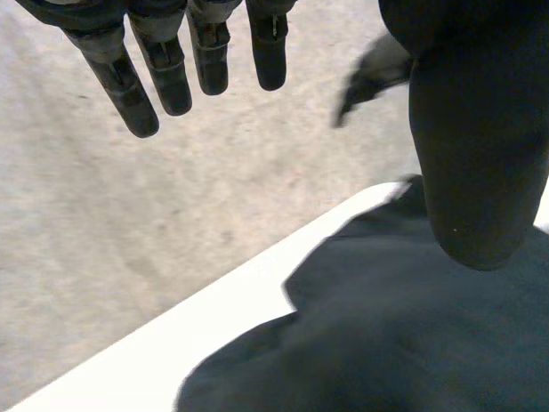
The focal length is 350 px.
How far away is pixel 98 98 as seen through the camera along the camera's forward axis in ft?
2.090

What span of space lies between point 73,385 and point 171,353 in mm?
181

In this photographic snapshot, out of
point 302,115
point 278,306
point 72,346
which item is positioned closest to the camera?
point 278,306

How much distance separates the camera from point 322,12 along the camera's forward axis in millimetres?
896

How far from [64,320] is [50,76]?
1.381 feet

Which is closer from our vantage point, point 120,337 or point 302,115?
point 120,337

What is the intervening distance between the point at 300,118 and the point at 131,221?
45.6 cm

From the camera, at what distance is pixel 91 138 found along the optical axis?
2.066 feet

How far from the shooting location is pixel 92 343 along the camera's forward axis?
24.46 inches

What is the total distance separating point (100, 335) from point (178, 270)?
17.6cm

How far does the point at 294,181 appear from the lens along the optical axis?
84.2 centimetres

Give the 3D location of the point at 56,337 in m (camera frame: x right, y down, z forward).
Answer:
(-0.373, 0.226, 0.594)

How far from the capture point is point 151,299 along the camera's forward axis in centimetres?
67.4

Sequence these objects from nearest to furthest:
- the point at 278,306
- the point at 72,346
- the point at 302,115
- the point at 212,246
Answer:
1. the point at 278,306
2. the point at 72,346
3. the point at 212,246
4. the point at 302,115

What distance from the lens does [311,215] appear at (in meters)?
0.866

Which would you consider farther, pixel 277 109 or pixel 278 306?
pixel 277 109

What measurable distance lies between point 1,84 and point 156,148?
0.256 meters

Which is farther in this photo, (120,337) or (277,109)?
(277,109)

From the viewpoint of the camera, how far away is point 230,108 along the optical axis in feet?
2.510

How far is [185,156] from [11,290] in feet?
1.227

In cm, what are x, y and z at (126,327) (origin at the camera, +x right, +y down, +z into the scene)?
(-27.6, 22.7, 65.0)

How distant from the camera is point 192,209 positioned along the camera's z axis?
28.27 inches

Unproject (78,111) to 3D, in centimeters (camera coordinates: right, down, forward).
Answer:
(-34.8, -16.8, 62.1)
